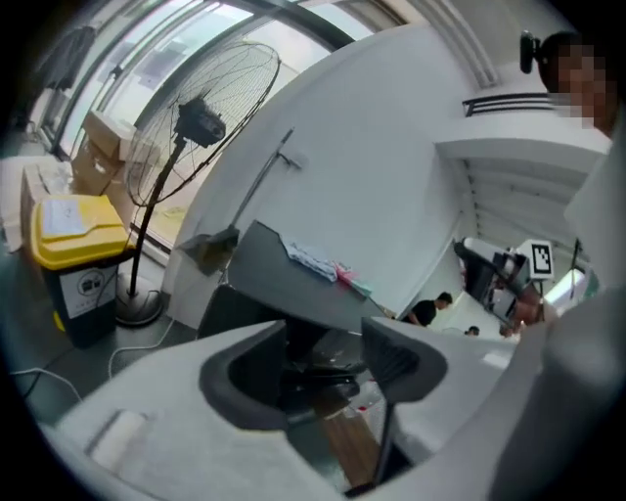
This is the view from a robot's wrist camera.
the machine at <284, 280> z-depth: 27.1 centimetres
closer to viewer the spot at pixel <302, 360> vs the spot at pixel <367, 275>: the spot at pixel <302, 360>
the spot at pixel <343, 330> z distance from camera: 23.6 centimetres
